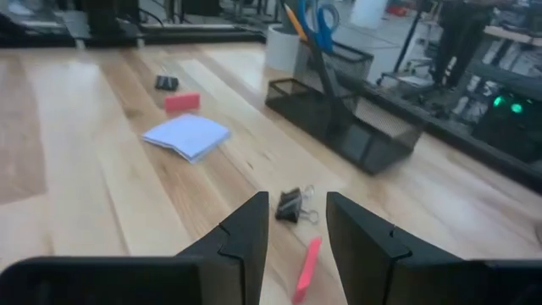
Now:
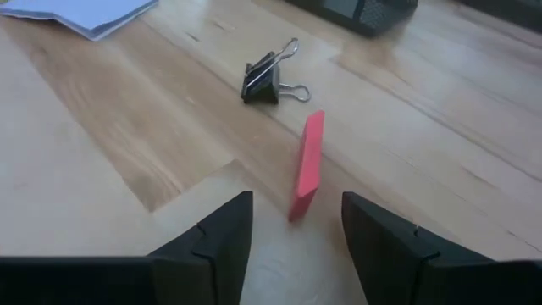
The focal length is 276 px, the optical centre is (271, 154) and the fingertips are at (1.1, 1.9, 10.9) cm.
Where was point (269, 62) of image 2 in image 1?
[295, 196]
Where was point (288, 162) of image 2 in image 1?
[296, 264]
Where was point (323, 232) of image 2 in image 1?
out of view
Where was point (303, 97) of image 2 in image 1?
[314, 220]
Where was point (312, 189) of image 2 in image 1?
[306, 285]
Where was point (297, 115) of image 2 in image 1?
[308, 232]
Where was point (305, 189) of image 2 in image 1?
[302, 284]
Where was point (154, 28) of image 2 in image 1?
[226, 156]
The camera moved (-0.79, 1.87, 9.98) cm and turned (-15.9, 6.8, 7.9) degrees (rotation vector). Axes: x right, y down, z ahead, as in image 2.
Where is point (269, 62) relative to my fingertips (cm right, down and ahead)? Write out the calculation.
Same point in image 1: (295, 196)
Lens distortion: small
Corrected for the turn = (295, 196) rotated by (15.9, -6.8, -7.9) degrees = (262, 118)
Parallax in y = 118 - 62 = 56 px
Pixels from centre = 118 - 154 = -36 px
Depth = (focal length * move down - pixels from centre * move ahead) / parallax = (276 * 1.87 - (-36) * 9.98) / 56 = (516.12 - (-359.28)) / 56 = 875.4 / 56 = 15.6 cm
Right of the camera = (x - centre x) * depth / focal length = (269 - 271) * 15.6 / 276 = -0.1 cm
Down from the camera = (y - centre y) * depth / focal length = (62 - 154) * 15.6 / 276 = -5.2 cm
From the fingertips = (right, down, depth) - fingertips = (-0.1, -5.2, 15.6) - (1.1, 1.9, 10.9) = (-1.2, -7.1, 4.7) cm
Is that point where the fingertips would close? no
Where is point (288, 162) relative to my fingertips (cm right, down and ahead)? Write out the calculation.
Same point in image 1: (296, 264)
Lens distortion: small
Corrected for the turn = (296, 264) rotated by (15.9, -6.8, -7.9) degrees = (271, 180)
Parallax in y = 180 - 162 = 18 px
Pixels from centre = 180 - 154 = 26 px
Depth = (focal length * move down - pixels from centre * move ahead) / parallax = (276 * 1.87 - 26 * 9.98) / 18 = (516.12 - 259.48) / 18 = 256.64 / 18 = 14.3 cm
Right of the camera = (x - centre x) * depth / focal length = (288 - 271) * 14.3 / 276 = 0.9 cm
Down from the camera = (y - centre y) * depth / focal length = (162 - 154) * 14.3 / 276 = 0.4 cm
From the fingertips = (right, down, depth) - fingertips = (0.9, 0.4, 14.3) - (1.1, 1.9, 10.9) = (-0.2, -1.5, 3.4) cm
Is that point where the fingertips would close? no
